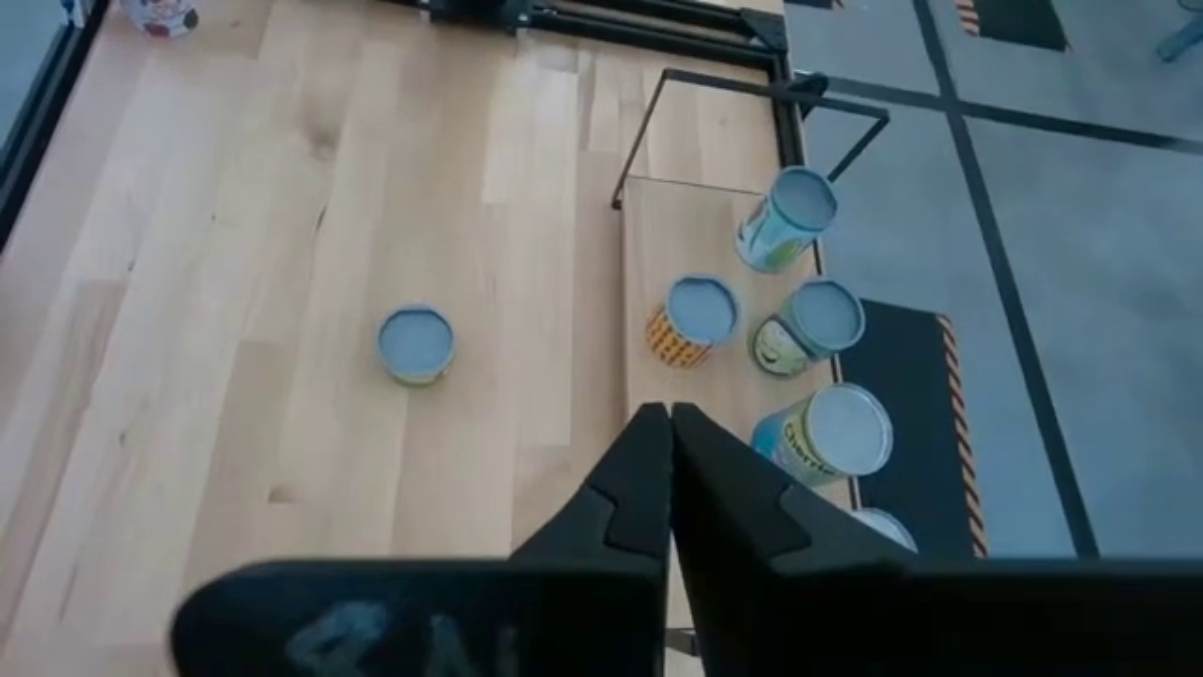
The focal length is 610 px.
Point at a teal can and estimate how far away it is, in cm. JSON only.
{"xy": [792, 215], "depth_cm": 52.6}
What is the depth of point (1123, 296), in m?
2.009
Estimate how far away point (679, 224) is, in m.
0.595
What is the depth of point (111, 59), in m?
0.578
